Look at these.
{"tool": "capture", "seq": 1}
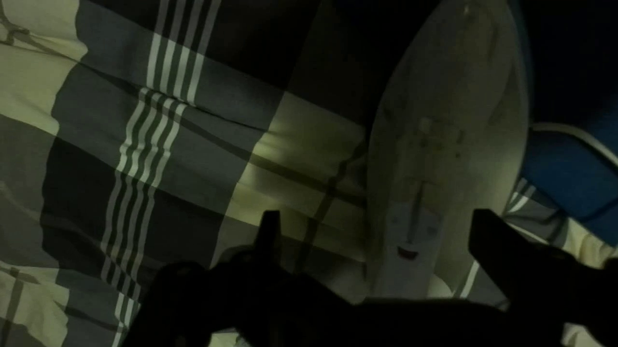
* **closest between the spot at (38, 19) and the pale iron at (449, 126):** the pale iron at (449, 126)
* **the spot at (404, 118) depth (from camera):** 23.8 centimetres
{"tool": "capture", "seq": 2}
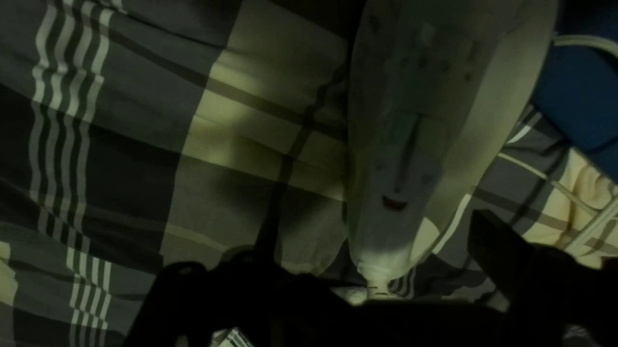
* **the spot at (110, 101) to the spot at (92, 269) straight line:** 18.4 centimetres
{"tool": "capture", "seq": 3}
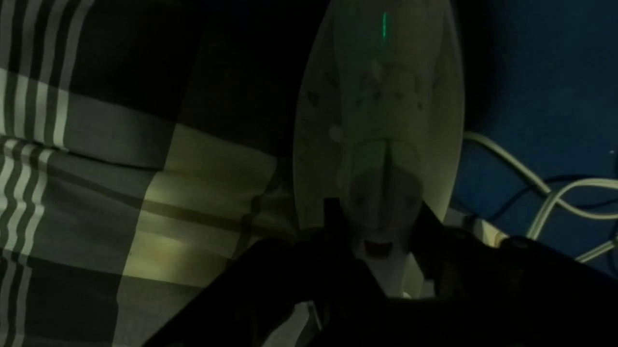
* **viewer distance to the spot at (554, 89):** 26.2 centimetres
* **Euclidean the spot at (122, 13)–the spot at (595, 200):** 38.6 centimetres
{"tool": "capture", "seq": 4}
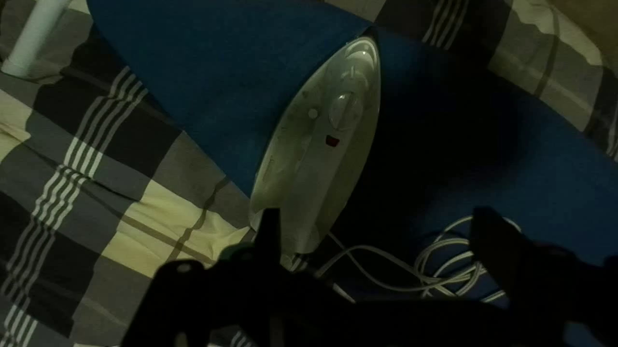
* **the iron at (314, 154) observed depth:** 41.2 centimetres
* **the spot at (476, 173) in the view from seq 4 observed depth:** 44.0 centimetres
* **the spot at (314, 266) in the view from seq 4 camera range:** 46.8 centimetres
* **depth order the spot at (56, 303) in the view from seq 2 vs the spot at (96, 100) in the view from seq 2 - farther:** the spot at (56, 303) in the view from seq 2
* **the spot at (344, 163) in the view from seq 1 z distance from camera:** 28.6 centimetres
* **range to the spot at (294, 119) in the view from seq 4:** 41.6 centimetres
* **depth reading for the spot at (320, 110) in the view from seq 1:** 26.8 centimetres
